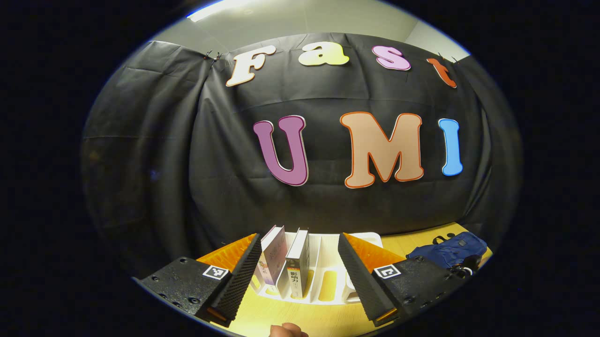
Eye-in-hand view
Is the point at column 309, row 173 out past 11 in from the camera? yes
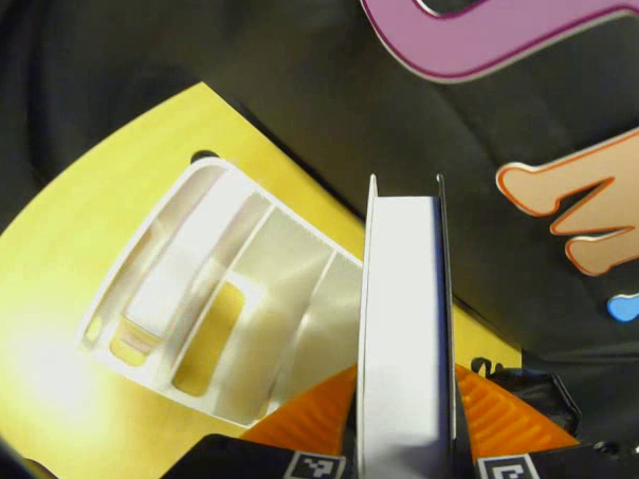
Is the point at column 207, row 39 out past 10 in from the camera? yes
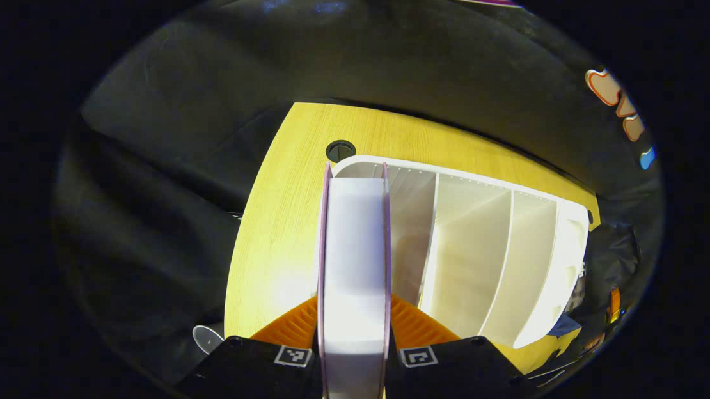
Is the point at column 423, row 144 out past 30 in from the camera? no
